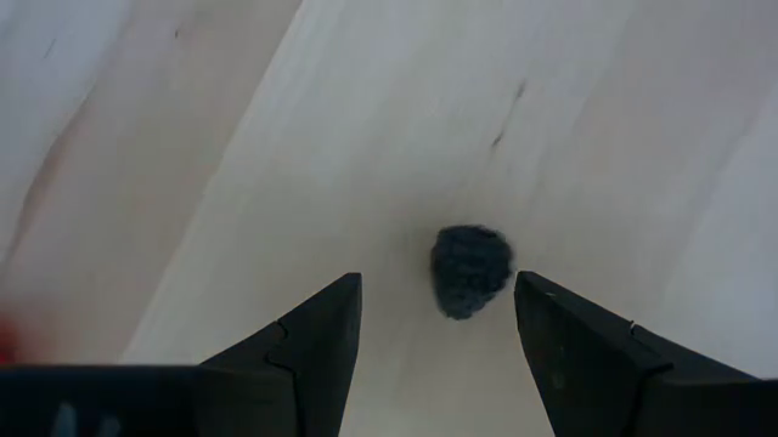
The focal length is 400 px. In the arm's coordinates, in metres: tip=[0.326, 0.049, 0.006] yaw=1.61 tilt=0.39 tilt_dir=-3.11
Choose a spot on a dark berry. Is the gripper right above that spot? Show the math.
Dark berry: at (471, 270)
Where the gripper would land: (428, 289)
Error right in the image: about 0.011 m
Error up in the image: about 0.007 m
Image right, in the arm's axes = (cos(yaw), sin(yaw)) = (cos(1.61), sin(1.61)) = (-0.039, 0.999)
Image up, in the arm's axes = (-sin(yaw), cos(yaw)) = (-0.999, -0.039)
Move = error right * image right + error up * image up = 0.011 * (-0.039, 0.999) + 0.007 * (-0.999, -0.039) = (-0.007, 0.011) m
Goal = tip + move = (0.326, 0.049) + (-0.007, 0.011) = (0.319, 0.060) m
Length of the move = sqrt((-0.007)^2 + 0.011^2) = 0.013 m
Lined up (within 0.02 m)? 0.013 < 0.02, so yes
